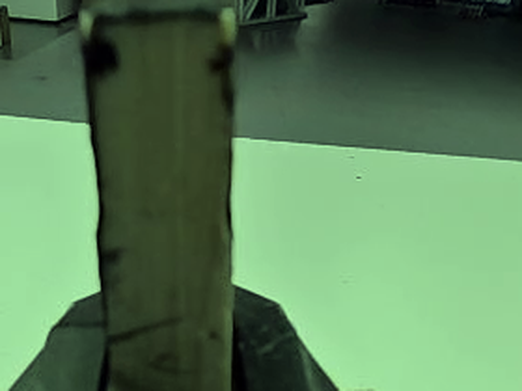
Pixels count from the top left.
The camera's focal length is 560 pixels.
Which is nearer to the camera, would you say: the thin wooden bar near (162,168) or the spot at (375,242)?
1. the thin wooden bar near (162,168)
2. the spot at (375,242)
1
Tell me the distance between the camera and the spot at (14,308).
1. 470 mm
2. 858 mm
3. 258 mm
3
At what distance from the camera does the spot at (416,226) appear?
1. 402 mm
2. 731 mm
1
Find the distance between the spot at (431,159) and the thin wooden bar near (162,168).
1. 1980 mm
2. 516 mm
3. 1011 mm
2
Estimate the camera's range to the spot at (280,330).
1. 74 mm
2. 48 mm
1
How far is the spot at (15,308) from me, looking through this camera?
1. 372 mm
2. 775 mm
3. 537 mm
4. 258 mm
4
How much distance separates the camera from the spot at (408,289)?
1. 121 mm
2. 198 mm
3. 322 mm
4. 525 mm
3
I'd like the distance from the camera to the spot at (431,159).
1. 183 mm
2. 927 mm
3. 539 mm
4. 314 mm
3
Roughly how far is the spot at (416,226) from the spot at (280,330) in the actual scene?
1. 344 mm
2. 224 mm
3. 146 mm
1
